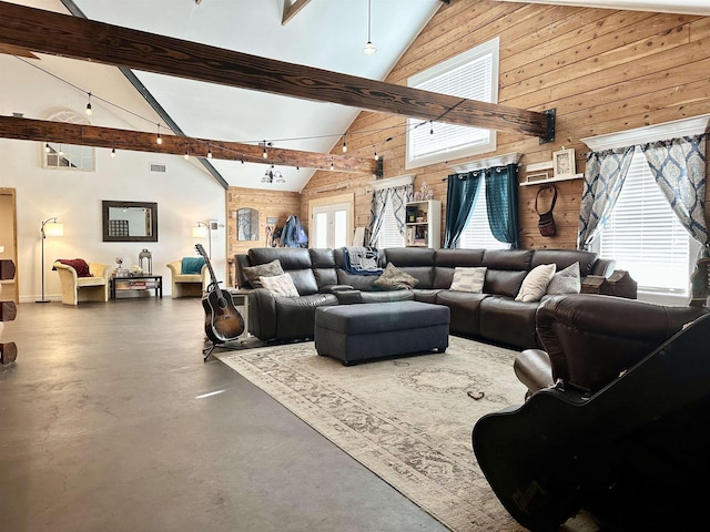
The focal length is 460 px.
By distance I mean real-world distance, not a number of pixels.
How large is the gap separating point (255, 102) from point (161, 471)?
23.5 feet

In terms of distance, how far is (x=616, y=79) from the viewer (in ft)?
16.0

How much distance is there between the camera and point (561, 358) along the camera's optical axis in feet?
4.94

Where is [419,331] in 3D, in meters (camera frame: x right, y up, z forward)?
(0.60, -0.61, 4.25)

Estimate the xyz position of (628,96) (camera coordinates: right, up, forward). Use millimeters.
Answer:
(2835, 1754, 4762)

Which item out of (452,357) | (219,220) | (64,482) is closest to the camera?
(64,482)

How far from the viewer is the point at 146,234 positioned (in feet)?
32.1

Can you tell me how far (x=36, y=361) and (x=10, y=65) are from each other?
22.9 feet

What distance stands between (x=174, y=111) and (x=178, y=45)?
4.92m

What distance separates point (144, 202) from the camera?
9.71m

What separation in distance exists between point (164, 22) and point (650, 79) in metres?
5.97

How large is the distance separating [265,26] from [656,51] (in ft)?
16.4

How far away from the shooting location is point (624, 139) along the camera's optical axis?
471 cm

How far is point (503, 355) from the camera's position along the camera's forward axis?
4414mm

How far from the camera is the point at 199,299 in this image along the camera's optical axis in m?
9.20

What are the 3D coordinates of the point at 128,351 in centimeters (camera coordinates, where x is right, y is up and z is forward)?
(-221, -84, 448)

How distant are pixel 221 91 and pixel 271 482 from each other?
23.5 feet

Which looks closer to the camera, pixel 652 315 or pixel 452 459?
pixel 652 315

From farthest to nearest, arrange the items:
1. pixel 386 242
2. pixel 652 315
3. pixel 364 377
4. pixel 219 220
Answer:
pixel 219 220, pixel 386 242, pixel 364 377, pixel 652 315

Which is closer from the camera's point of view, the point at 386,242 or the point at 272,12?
the point at 272,12

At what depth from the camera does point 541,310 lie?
5.04ft

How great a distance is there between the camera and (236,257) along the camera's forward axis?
17.8 ft

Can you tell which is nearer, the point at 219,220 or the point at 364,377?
the point at 364,377
